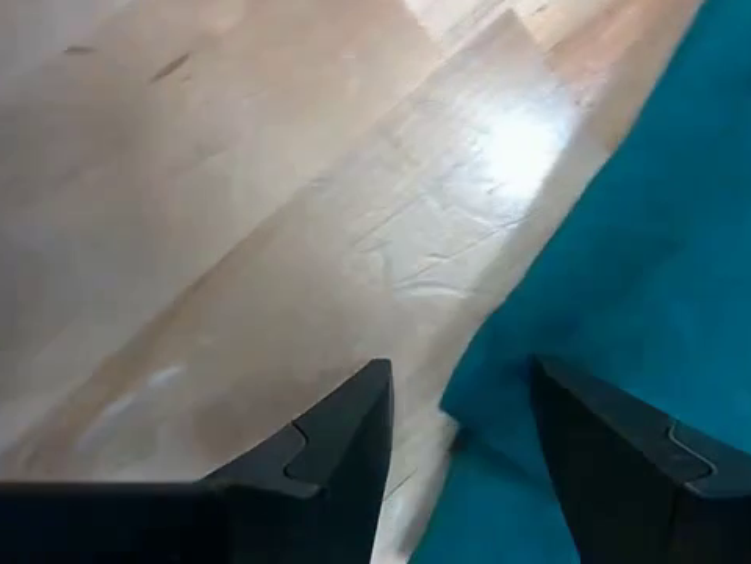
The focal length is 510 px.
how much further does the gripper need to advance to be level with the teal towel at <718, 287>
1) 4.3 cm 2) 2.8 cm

2

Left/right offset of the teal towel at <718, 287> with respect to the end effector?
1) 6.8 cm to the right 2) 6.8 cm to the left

1

